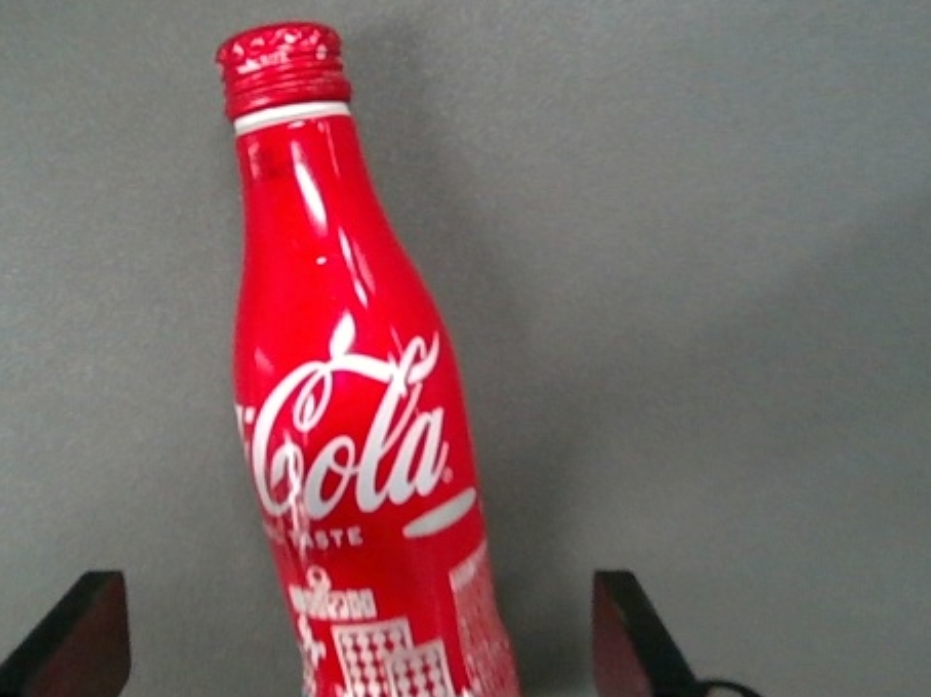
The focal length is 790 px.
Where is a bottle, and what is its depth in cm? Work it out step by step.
Position in the image: (353, 425)
Endpoints: (244, 444), (461, 402)
Size in pixels = √((461 − 244)² + (444 − 402)²) = 221 px
Physical size ≈ 4.6 cm
Distance from the camera = focal length × physical size ÷ size in pixels = 790 × 4.6 ÷ 221 = 16.4 cm
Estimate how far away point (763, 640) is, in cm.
21.0
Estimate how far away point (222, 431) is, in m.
0.209
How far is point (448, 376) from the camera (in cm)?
16.6
